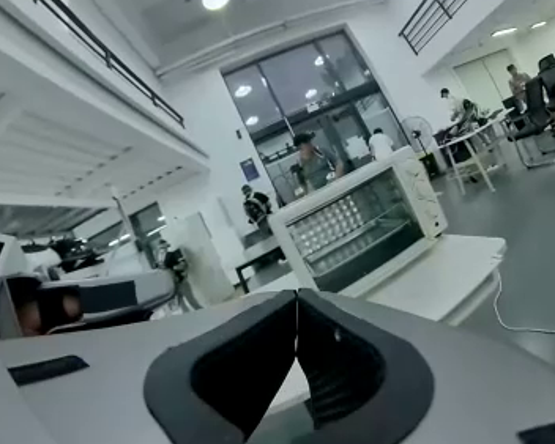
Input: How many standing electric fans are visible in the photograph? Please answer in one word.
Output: One
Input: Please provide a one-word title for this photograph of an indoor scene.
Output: Workspace
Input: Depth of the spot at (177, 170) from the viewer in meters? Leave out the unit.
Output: 4.53
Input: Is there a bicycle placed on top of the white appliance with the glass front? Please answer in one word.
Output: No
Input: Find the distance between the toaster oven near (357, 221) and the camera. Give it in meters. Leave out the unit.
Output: 0.78
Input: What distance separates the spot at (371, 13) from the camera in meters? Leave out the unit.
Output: 4.11
